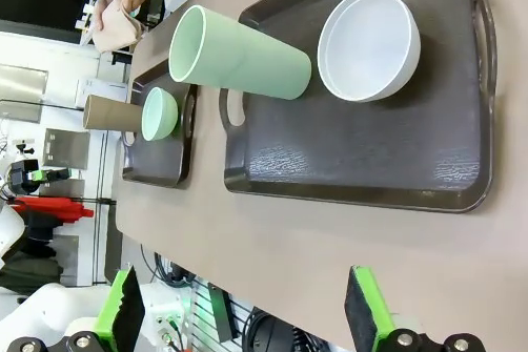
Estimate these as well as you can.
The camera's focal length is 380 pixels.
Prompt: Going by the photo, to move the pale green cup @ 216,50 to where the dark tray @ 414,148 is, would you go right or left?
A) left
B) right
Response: B)

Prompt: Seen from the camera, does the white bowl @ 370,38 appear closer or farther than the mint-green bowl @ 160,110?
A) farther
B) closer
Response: B)

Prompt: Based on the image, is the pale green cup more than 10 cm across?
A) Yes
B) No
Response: B)

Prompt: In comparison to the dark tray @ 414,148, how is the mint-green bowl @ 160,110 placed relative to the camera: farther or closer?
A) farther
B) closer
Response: A)

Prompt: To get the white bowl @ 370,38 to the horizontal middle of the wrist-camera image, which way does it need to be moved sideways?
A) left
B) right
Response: A)

